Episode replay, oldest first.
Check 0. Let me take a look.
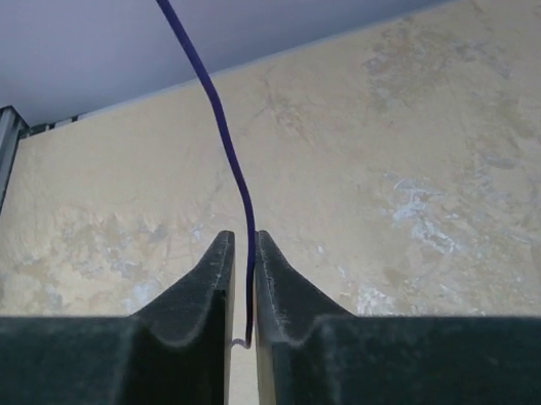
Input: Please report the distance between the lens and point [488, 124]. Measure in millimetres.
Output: 354 millimeters.
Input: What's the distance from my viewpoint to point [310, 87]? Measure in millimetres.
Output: 425 millimeters.
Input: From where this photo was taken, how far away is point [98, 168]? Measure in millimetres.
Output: 428 millimeters.
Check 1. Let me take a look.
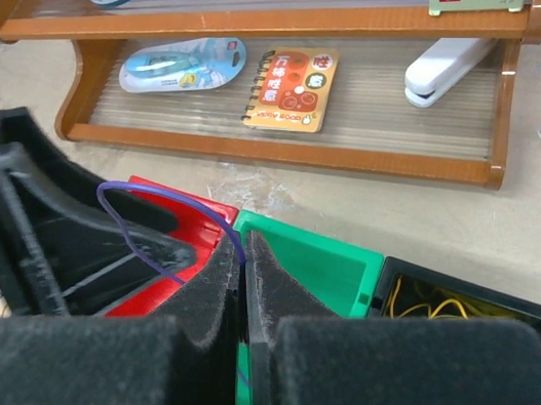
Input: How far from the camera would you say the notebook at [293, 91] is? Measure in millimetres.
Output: 465 millimeters.
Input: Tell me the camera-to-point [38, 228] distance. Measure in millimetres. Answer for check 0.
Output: 398 millimeters.
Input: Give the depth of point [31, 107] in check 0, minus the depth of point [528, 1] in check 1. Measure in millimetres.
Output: 244 millimeters.
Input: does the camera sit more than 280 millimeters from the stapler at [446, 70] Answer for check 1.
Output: Yes.
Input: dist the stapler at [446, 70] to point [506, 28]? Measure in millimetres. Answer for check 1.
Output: 118 millimeters.
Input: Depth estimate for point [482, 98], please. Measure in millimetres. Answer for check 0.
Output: 370 millimeters.
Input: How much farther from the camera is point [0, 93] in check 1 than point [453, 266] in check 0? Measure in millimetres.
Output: 356 millimeters.
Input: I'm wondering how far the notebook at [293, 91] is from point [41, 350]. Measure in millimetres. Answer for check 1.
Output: 452 millimeters.
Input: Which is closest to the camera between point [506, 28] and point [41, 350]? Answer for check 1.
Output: Point [41, 350].
